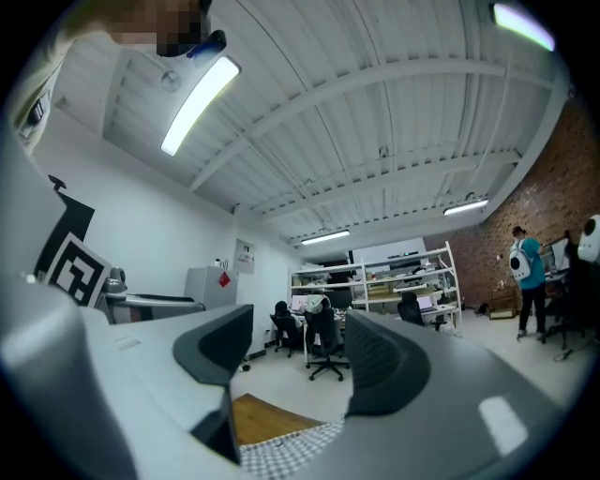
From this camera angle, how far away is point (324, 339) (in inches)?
56.33

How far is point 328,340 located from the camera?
1411 millimetres

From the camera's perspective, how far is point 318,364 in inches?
59.98
